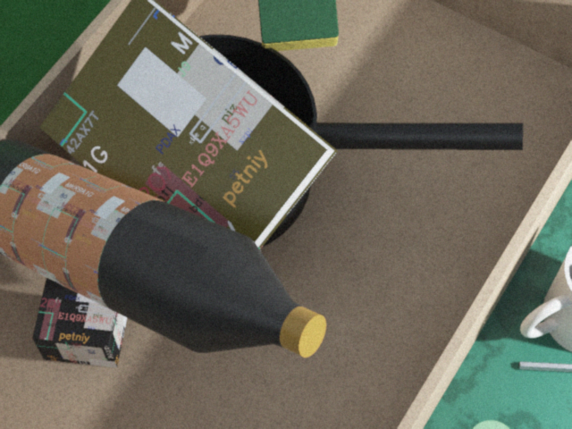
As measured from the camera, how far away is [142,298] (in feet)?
2.57

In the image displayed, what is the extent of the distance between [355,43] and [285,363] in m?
0.33

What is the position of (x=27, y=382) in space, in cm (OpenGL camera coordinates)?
(-21.3, -13.8, -94.1)

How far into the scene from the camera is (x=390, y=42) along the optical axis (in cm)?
109.7

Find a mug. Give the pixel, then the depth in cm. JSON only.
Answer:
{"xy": [557, 306], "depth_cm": 89.4}

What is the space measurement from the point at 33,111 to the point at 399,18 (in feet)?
1.24

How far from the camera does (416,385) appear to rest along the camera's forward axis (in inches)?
36.98

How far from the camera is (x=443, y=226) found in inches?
39.63

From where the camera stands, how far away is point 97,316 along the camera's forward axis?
91.3 centimetres

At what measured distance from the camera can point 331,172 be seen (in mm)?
1032

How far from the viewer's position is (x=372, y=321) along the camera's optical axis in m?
0.96

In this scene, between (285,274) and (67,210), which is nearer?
(67,210)

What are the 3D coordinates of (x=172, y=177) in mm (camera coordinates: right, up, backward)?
(-87, 28, -873)

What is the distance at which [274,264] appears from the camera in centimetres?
98.9

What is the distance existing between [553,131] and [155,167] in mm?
389

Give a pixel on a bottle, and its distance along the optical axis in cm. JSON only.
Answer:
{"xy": [146, 257], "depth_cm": 78.1}

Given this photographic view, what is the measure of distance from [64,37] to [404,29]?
2.339 ft

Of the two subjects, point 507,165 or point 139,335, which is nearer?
point 139,335

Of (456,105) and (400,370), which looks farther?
(456,105)
